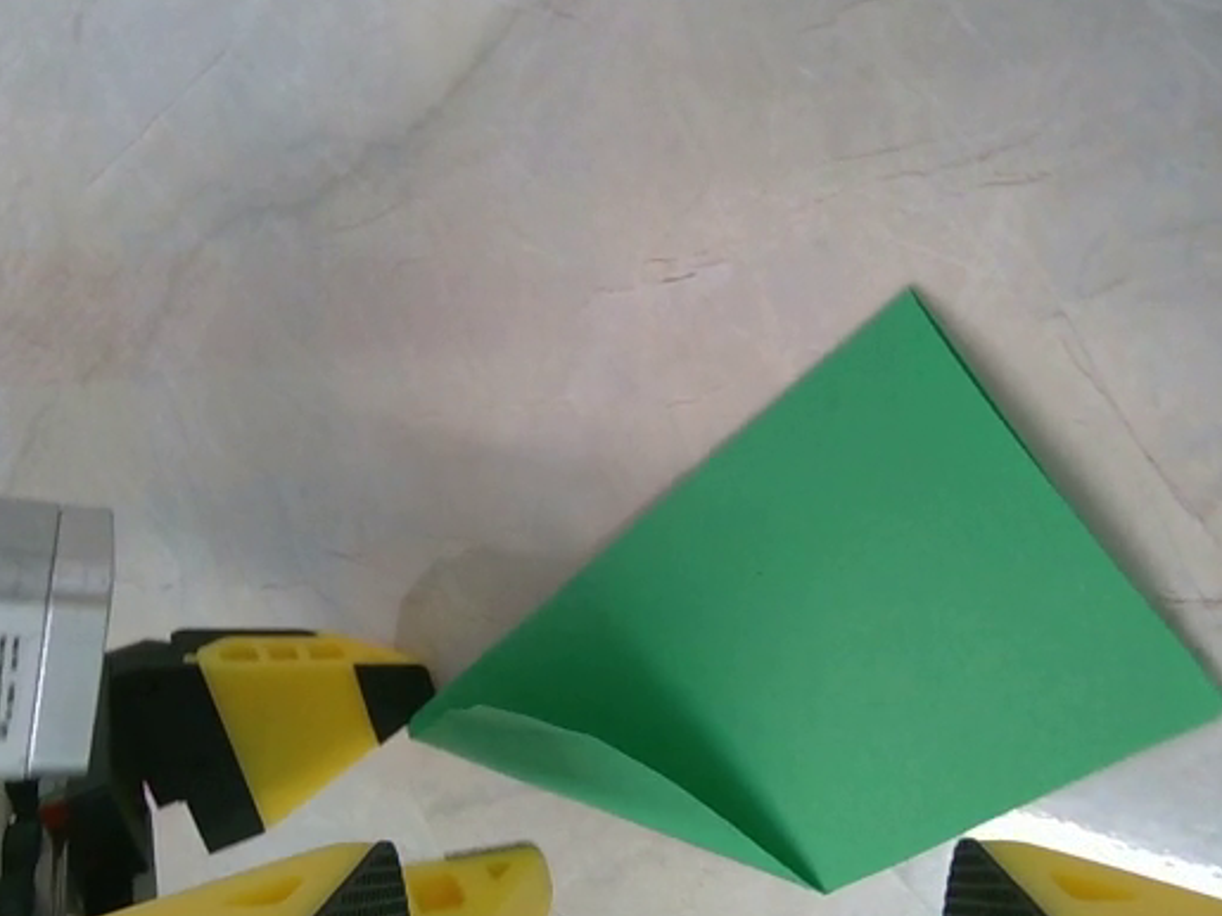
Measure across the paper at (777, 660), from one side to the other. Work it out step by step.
Actual span ~ 9.7 cm
Edge pixels: (655, 503), (925, 850)
Apparent span = sqrt((925 - 655)**2 + (850 - 503)**2) = 440 px
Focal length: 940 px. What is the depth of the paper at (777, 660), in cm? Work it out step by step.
Distance = focal length * actual span / apparent span = 940 * 9.7 / 440 = 20.7 cm
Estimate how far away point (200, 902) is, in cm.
7.6
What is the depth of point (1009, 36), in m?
0.16
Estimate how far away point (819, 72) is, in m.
0.18
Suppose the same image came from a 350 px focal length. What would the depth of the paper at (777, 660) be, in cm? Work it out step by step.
Distance = focal length * actual span / apparent span = 350 * 9.7 / 440 = 7.7 cm
